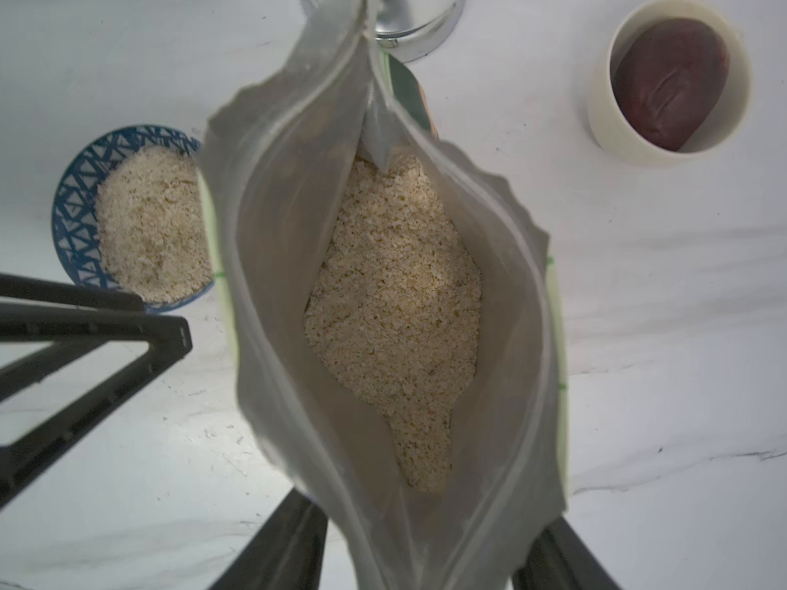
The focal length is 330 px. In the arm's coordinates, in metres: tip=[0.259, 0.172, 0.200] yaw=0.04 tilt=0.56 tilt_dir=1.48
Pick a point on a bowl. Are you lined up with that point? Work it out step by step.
Bowl: pixel (101, 155)
Spot straight below the gripper: (401, 384)
Gap right in the image ≈ -0.200 m
Gap up in the image ≈ 0.147 m
Image right, in the arm's axes = (cos(yaw), sin(yaw)) = (cos(0.04), sin(0.04)) = (0.999, 0.040)
Image up, in the arm's axes = (-sin(yaw), cos(yaw)) = (-0.040, 0.999)
Move = gap right × image right + gap up × image up = -0.200 × (0.999, 0.040) + 0.147 × (-0.040, 0.999) = (-0.206, 0.139) m
Target = tip + move = (0.259, 0.172) + (-0.206, 0.139) = (0.053, 0.311) m
Length of the move = √((-0.206)² + 0.139²) = 0.249 m
Lined up (within 0.02 m)? 0.249 ≥ 0.02, so no
